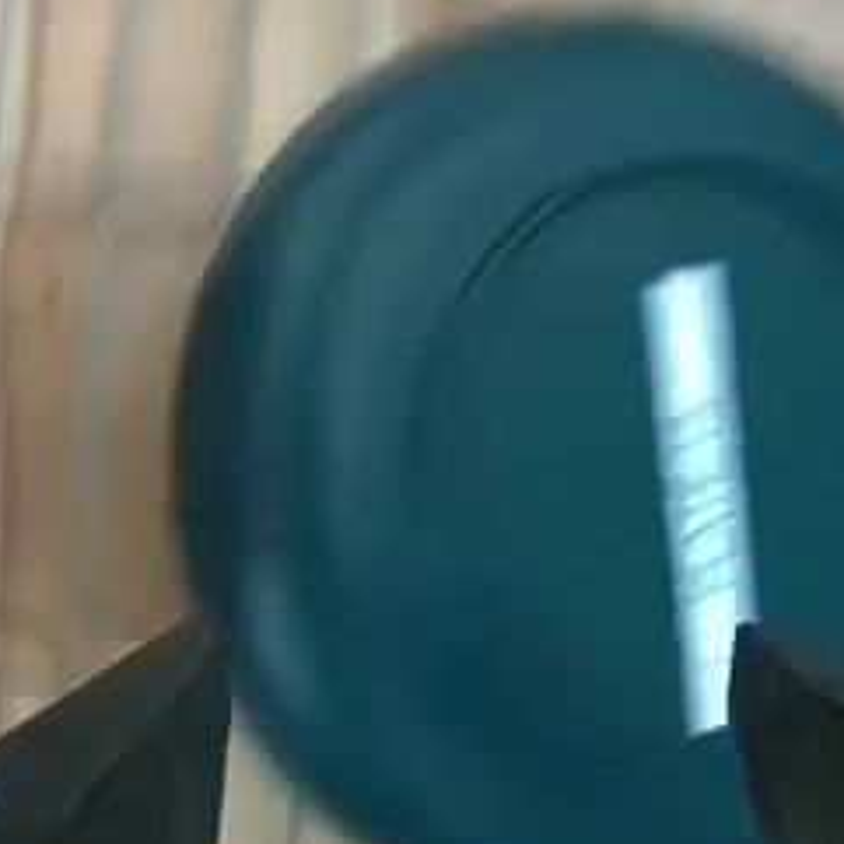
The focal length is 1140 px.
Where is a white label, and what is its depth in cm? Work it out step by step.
Position in the image: (688, 299)
Endpoints: (681, 267), (725, 721)
Size in the image = √((725 - 681)² + (721 - 267)²) = 456 px
Real size ≈ 8.9 cm
Depth = focal length · real size / size in the image = 1140 · 8.9 / 456 = 22.2 cm
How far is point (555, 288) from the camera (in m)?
0.215
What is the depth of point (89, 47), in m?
0.281
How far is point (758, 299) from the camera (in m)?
0.223
